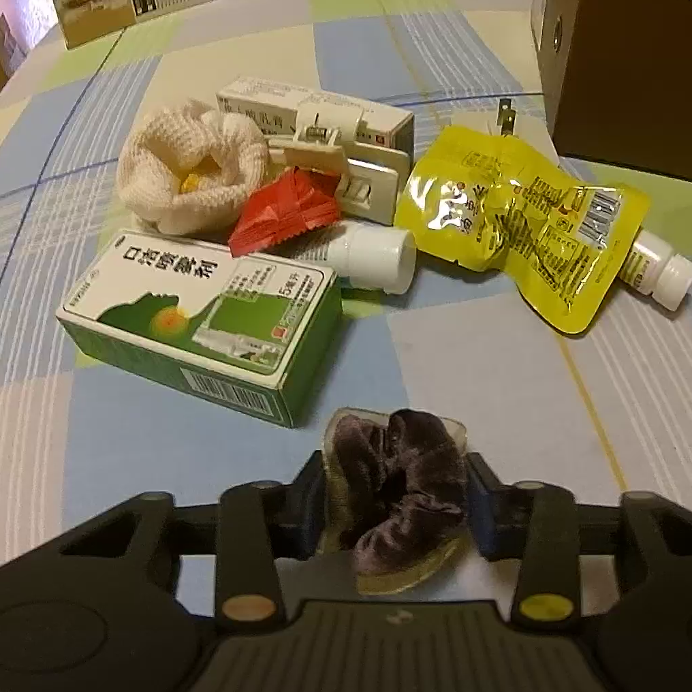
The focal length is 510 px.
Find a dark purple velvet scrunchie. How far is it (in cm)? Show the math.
Location: (403, 470)
Edges: (395, 412), (407, 567)
Span in the image = √((407 - 395)² + (567 - 412)²) = 155 px
True span ≈ 4.4 cm
Distance = focal length × true span / span in the image = 510 × 4.4 / 155 = 14.5 cm
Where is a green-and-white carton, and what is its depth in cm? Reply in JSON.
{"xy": [236, 332], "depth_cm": 17.7}
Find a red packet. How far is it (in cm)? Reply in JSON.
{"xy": [297, 202], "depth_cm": 20.1}
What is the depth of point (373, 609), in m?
0.061
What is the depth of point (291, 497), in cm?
10.7
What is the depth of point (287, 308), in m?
0.183
